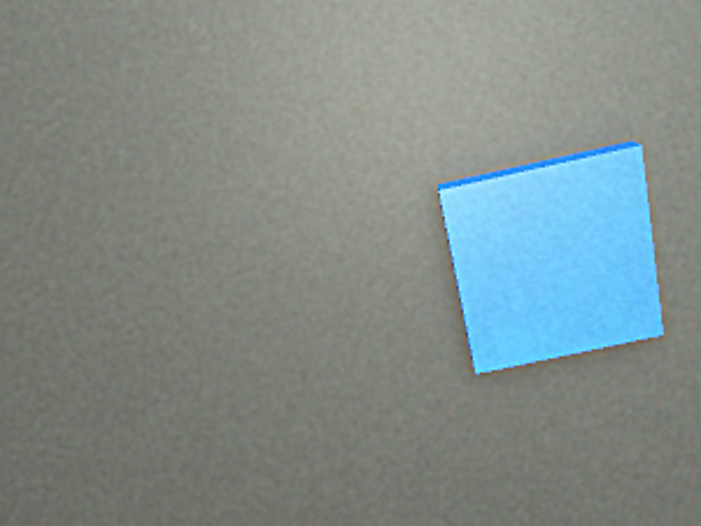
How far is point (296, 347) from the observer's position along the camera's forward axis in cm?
29.7

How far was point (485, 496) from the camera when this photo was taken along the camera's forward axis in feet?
1.016

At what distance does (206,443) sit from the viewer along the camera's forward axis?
30.7cm

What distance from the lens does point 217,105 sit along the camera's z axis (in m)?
0.277

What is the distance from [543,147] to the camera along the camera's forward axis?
0.278 m

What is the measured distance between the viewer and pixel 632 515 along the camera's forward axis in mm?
310

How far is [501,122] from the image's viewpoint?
10.87 inches
